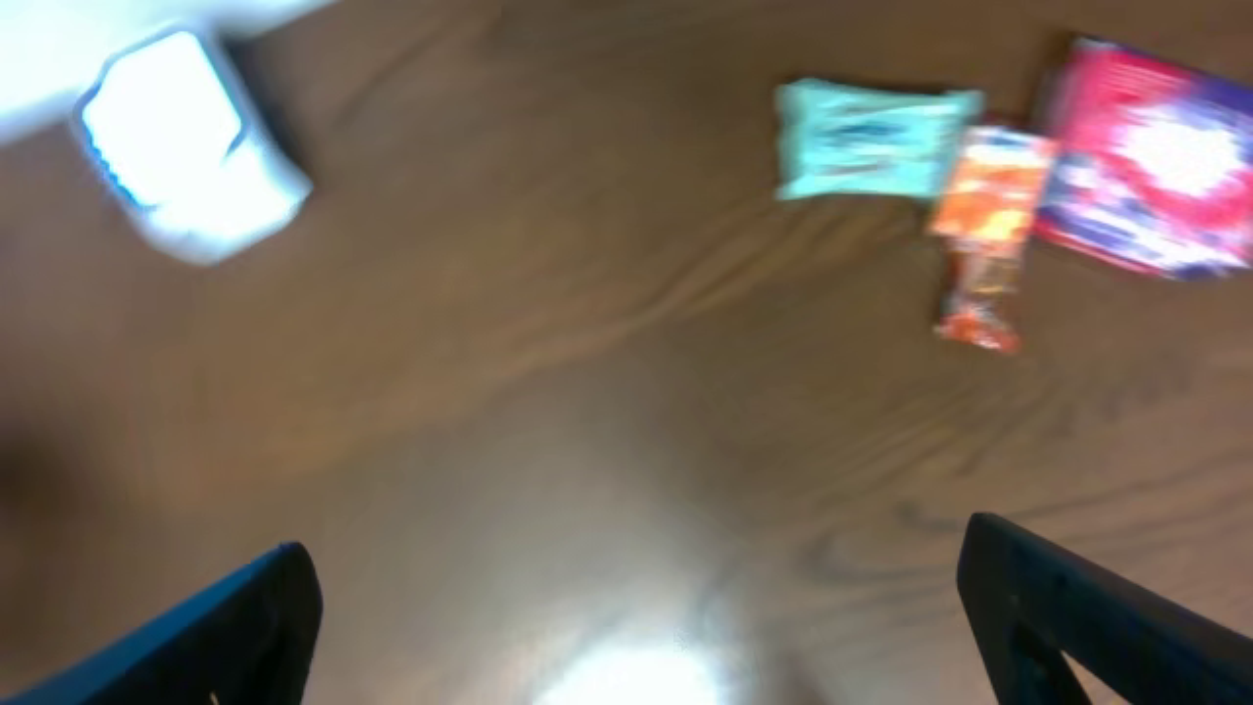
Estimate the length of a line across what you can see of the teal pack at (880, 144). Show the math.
Physical span ≈ 6.9 cm
Opposite edges: (880, 93), (880, 192)
Span in the image = 192 - 93 = 99 px
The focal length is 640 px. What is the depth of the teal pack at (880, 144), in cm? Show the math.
Depth = focal length * physical span / span in the image = 640 * 6.9 / 99 = 44.6 cm
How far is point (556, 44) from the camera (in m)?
0.500
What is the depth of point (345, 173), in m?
0.500
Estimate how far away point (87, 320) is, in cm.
50.2
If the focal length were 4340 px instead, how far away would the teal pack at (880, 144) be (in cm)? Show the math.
Depth = focal length * physical span / span in the image = 4340 * 6.9 / 99 = 302.5 cm
